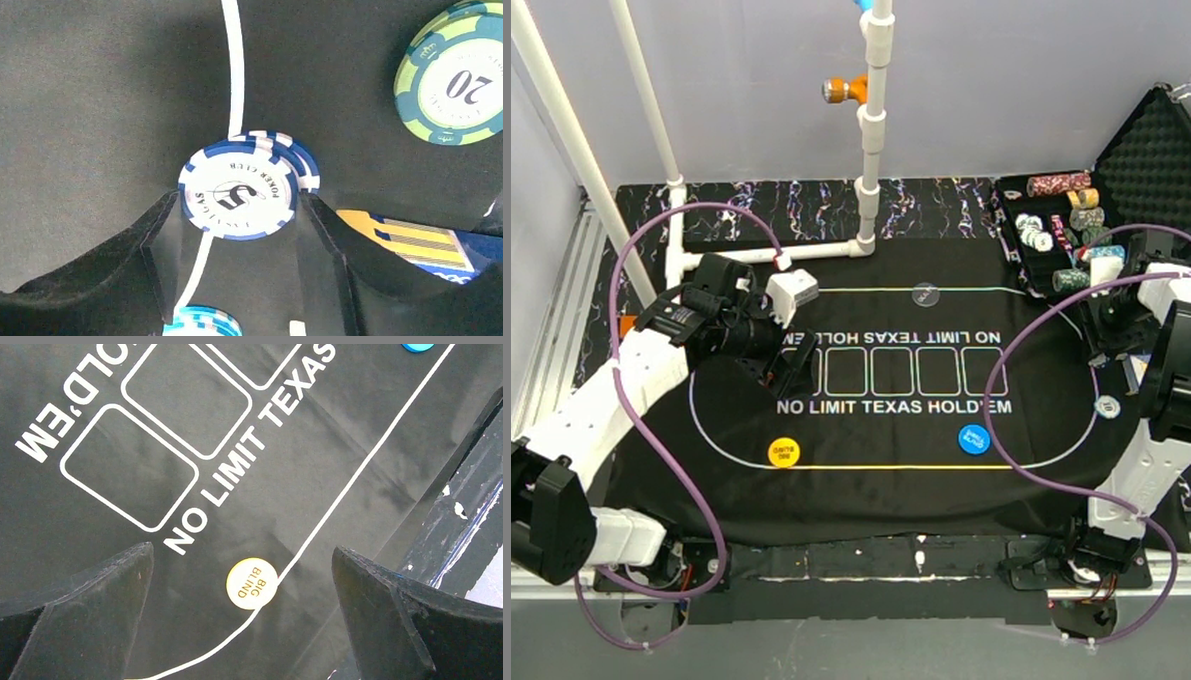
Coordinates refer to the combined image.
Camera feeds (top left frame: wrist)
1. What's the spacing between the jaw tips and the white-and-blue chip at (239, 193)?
The white-and-blue chip at (239, 193) lies roughly 3 millimetres from the fingertips.
